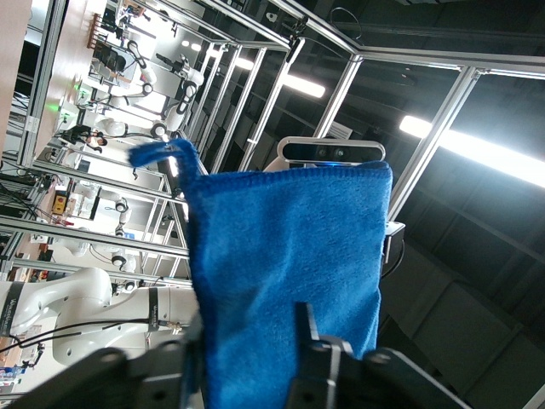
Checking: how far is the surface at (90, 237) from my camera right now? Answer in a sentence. The depth of the surface at (90, 237) is 1.310 m.
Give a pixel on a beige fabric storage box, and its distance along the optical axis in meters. This photo doesn't show any beige fabric storage box.
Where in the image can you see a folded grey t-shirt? I can't answer that: there isn't a folded grey t-shirt in the photo.
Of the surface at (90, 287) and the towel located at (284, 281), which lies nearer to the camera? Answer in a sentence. The nearer to the camera, of the surface at (90, 287) and the towel located at (284, 281), is the towel located at (284, 281).
